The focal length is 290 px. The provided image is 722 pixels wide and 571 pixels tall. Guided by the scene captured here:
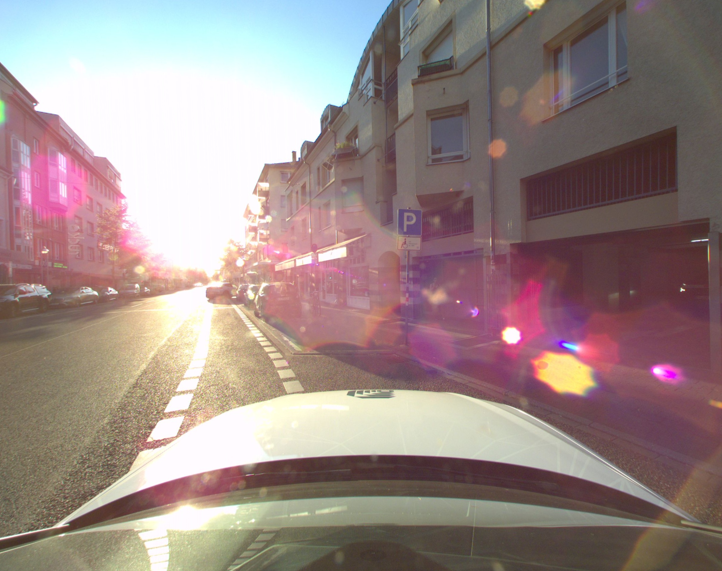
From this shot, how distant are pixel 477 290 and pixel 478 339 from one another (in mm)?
3127

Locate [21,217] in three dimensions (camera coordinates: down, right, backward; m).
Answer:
(-5.47, -27.69, -23.95)

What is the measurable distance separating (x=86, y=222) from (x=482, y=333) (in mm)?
46125

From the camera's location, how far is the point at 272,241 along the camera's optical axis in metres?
37.0

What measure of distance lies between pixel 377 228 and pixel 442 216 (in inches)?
117

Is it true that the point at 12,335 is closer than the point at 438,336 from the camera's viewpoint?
No

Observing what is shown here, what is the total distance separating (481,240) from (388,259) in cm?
597

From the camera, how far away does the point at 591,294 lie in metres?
9.40

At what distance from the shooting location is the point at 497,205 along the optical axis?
732cm

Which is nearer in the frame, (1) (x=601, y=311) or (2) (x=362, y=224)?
(1) (x=601, y=311)

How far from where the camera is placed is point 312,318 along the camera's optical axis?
12240mm

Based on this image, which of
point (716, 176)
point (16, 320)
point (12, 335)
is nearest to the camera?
point (716, 176)

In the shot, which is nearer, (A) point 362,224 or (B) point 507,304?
(B) point 507,304

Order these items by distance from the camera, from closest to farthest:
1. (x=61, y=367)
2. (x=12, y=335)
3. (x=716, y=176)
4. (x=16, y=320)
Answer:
(x=716, y=176) → (x=61, y=367) → (x=12, y=335) → (x=16, y=320)

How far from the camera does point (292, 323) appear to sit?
11.0m

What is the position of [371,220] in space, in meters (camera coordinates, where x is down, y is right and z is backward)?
(-2.96, 0.51, -13.21)

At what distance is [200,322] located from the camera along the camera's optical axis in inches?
465

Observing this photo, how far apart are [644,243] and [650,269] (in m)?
1.59

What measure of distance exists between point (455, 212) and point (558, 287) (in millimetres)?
4905

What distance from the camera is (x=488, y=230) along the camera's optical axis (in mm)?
7568

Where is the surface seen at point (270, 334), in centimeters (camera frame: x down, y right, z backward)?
(152, -285, -921)

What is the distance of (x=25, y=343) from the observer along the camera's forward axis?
796 centimetres

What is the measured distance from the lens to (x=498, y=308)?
7.29m
